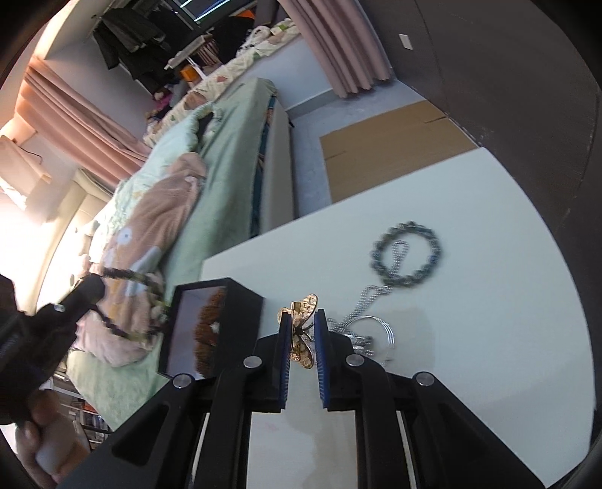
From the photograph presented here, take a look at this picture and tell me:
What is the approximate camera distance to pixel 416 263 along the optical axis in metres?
0.19

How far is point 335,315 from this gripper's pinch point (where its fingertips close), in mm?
90

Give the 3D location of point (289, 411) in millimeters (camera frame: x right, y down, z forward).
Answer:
(-11, 145, 185)

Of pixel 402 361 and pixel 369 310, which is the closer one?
pixel 402 361

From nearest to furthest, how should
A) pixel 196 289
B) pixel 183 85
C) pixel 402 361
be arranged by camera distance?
pixel 402 361 < pixel 196 289 < pixel 183 85

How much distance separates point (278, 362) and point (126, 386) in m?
0.52

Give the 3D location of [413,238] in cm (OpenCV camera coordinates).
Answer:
(10.8, -1.9, 20.4)

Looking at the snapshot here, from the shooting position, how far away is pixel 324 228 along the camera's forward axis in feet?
0.88

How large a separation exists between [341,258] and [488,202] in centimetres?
16.9

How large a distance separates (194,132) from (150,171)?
0.24 m

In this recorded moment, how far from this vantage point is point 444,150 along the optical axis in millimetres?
742

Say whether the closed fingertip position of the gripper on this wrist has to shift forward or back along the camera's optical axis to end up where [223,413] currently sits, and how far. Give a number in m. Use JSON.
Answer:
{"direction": "back", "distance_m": 0.078}

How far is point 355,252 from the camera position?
232 millimetres

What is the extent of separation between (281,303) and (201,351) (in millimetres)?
102

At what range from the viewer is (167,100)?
66.08 inches

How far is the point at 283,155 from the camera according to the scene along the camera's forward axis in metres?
0.98

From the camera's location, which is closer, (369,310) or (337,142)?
(369,310)

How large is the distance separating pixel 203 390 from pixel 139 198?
990mm

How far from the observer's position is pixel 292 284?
0.25m

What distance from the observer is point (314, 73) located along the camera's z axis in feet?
3.98

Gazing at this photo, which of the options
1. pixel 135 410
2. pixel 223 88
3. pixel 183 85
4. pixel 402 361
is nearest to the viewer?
pixel 402 361

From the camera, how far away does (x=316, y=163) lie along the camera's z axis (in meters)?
1.11

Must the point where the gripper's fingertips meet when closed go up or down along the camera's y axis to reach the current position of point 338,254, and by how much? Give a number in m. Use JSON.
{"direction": "up", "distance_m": 0.040}

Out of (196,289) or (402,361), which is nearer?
(402,361)

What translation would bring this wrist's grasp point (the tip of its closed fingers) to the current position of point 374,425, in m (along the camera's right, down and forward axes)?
(0.018, 0.007, -0.083)

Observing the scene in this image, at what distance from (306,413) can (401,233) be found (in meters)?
0.19

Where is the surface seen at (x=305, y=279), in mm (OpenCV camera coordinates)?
(5, 23, 248)
